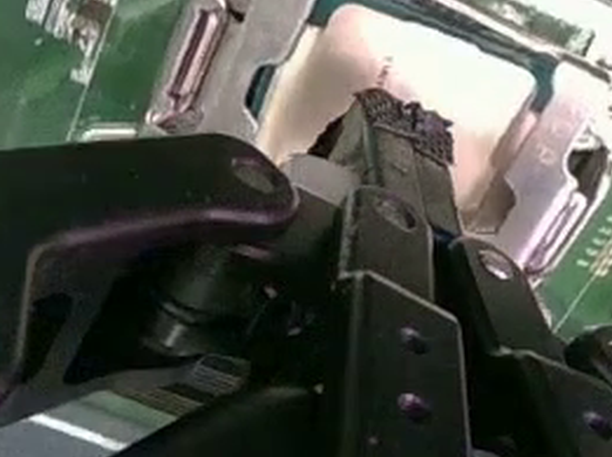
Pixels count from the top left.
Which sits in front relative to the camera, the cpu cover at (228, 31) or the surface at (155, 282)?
The surface at (155, 282) is closer to the camera.
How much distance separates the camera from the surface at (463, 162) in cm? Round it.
Close to 17 cm.
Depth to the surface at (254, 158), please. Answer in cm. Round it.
It's roughly 11 cm from the lens.
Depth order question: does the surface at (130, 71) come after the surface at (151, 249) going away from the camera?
yes
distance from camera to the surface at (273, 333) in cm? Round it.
It's about 11 cm away.
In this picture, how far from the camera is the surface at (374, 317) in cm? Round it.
It's about 9 cm away.
